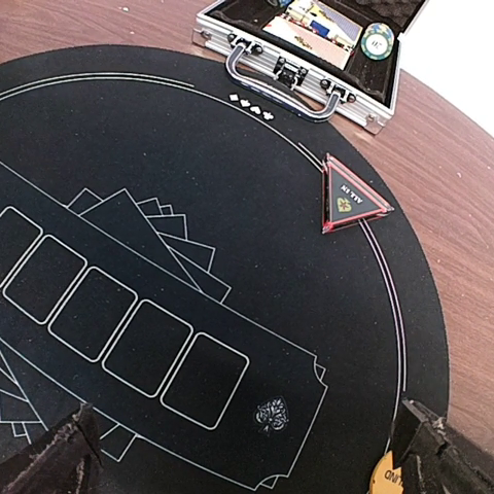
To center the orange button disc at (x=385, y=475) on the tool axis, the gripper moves 0.085 m to the right and 0.112 m down.
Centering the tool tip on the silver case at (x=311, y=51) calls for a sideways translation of 0.064 m to the right.
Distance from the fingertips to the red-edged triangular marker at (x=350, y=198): 0.200 m.
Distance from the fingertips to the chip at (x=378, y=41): 0.438 m.
